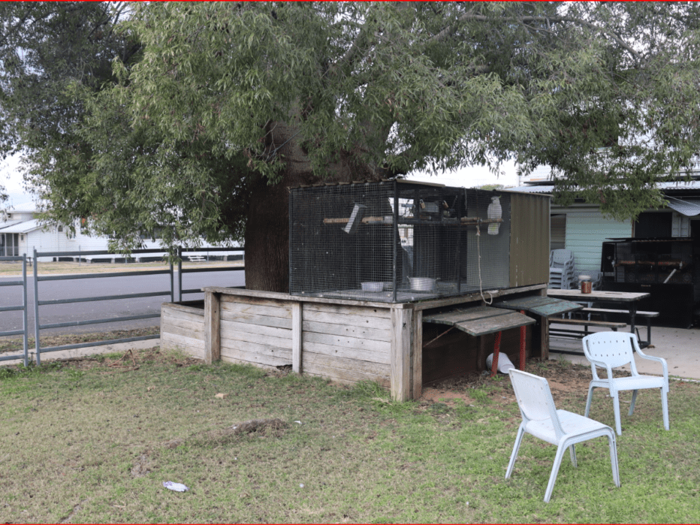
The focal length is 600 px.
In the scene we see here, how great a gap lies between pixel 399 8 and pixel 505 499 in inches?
225

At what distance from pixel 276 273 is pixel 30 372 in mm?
3548

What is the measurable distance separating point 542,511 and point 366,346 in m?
3.21

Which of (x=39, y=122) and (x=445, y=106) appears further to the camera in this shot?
(x=39, y=122)

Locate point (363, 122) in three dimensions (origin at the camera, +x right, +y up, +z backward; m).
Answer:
(0.17, 1.79, -7.65)

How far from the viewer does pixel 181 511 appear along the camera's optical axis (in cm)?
389

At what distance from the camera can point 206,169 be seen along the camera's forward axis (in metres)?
7.66

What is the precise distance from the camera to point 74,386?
7.30 m

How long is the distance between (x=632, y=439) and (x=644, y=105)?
17.0 ft

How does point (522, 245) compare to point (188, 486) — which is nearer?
point (188, 486)

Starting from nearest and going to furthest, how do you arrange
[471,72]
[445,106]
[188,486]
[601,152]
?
[188,486]
[445,106]
[471,72]
[601,152]

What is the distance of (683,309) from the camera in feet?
39.4

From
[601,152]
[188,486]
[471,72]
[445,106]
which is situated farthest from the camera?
[601,152]

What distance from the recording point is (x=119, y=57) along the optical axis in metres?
9.46

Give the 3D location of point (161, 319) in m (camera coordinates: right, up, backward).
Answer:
(-2.95, -0.90, -9.42)

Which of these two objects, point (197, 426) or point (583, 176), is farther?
point (583, 176)

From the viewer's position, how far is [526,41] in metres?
8.48

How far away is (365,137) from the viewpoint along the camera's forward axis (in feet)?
25.4

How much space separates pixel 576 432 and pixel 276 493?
6.93ft

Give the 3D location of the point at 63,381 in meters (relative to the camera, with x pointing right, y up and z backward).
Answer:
(-3.58, -1.49, -7.53)

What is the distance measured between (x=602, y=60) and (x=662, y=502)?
18.9 ft

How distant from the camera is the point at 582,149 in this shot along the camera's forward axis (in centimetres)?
915

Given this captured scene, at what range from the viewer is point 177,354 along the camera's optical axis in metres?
9.00
